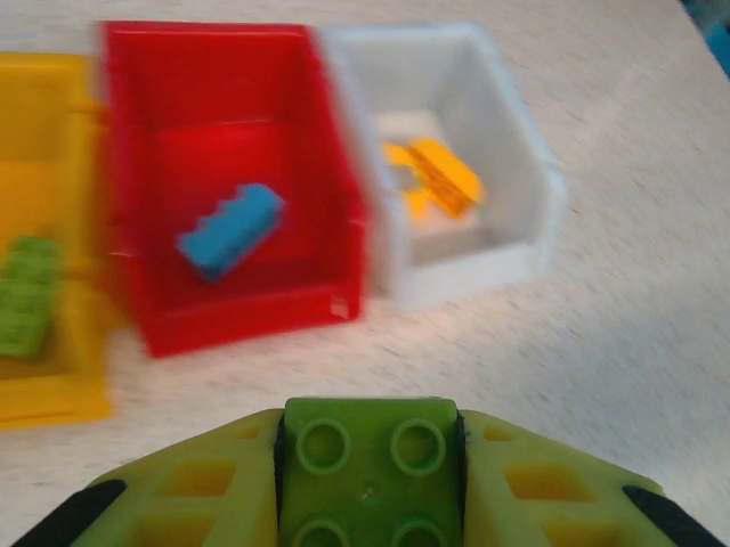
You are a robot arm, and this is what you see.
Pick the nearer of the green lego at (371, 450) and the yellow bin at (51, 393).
green lego
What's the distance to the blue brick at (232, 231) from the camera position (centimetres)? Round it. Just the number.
26
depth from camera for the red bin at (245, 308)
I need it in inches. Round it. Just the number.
9
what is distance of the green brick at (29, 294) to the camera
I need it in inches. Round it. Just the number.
9
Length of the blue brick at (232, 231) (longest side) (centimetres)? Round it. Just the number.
7
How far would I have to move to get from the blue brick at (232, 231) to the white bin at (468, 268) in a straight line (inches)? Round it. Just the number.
6
